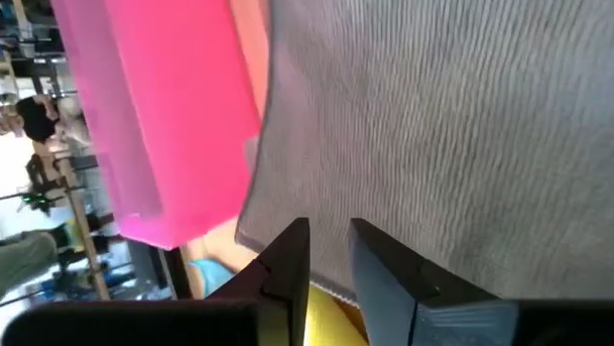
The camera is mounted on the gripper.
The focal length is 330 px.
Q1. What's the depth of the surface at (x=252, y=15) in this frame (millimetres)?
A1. approximately 176 millimeters

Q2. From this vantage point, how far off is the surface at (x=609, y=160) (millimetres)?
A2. approximately 77 millimeters

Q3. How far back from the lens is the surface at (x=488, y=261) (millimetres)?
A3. approximately 104 millimeters

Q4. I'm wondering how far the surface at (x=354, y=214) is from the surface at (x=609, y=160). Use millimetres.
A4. approximately 87 millimeters

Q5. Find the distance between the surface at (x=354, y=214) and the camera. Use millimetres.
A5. approximately 145 millimeters

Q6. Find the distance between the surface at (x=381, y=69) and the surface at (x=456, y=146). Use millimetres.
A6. approximately 39 millimeters

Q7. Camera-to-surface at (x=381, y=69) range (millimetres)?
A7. approximately 120 millimeters

